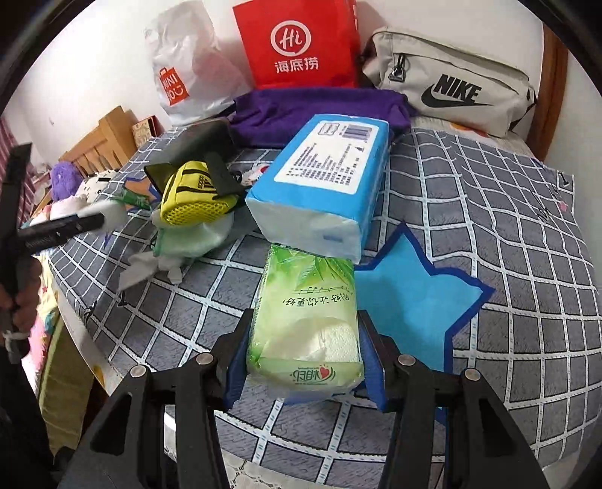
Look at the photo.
### distance from camera to the point at (x=417, y=221)? No need to be exact.
20 centimetres.

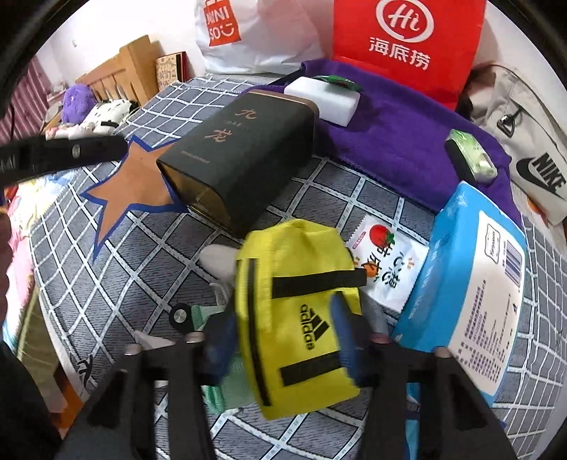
### distance from camera to the point at (x=284, y=190)? No need to be exact.
19 centimetres.

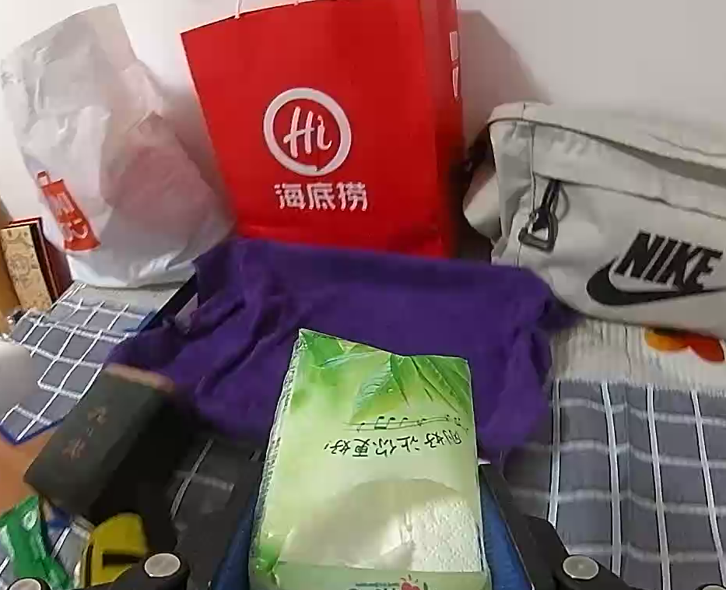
### distance from camera to the point at (x=605, y=384)? No need to be exact.
34 centimetres.

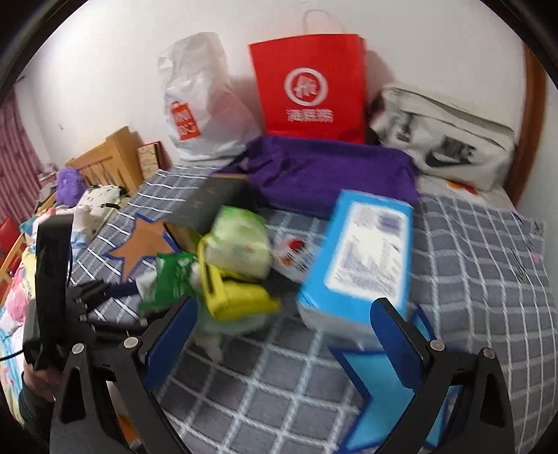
### distance from camera to the point at (x=431, y=183)? No need to be exact.
35 centimetres.

